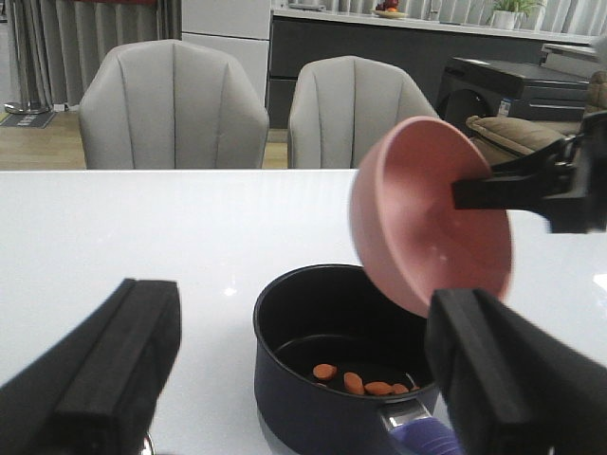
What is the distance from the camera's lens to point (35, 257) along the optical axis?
0.57m

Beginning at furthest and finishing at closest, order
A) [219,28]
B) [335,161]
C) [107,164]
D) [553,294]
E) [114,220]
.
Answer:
[219,28]
[335,161]
[107,164]
[114,220]
[553,294]

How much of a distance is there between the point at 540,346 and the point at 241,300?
1.566 ft

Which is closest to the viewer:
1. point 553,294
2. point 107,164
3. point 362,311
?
point 362,311

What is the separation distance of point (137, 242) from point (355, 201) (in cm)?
43.7

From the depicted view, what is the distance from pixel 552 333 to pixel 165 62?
1.06 meters

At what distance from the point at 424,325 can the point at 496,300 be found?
1.132 ft

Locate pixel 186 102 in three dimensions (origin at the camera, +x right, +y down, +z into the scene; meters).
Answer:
(-0.312, -0.274, 1.235)

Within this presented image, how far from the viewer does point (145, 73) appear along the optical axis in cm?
118.0

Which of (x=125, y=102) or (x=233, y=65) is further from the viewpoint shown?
(x=233, y=65)

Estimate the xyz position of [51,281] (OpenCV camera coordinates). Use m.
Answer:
(-0.289, 0.085, 0.536)

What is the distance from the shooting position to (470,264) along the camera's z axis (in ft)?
1.08

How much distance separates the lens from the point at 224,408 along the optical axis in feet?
1.31

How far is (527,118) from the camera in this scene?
183.2 cm

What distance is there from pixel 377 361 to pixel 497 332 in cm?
39.9

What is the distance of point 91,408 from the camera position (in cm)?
6.9

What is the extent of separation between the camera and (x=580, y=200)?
24.9cm

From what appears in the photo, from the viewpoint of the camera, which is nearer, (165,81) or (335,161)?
(165,81)

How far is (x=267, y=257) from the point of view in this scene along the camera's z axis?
628 millimetres

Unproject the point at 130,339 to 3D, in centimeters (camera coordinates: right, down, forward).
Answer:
(-3.1, 2.4, 8.3)

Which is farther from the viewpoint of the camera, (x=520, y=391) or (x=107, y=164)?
(x=107, y=164)

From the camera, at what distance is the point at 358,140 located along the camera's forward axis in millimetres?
1370

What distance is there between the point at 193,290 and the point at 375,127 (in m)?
0.94
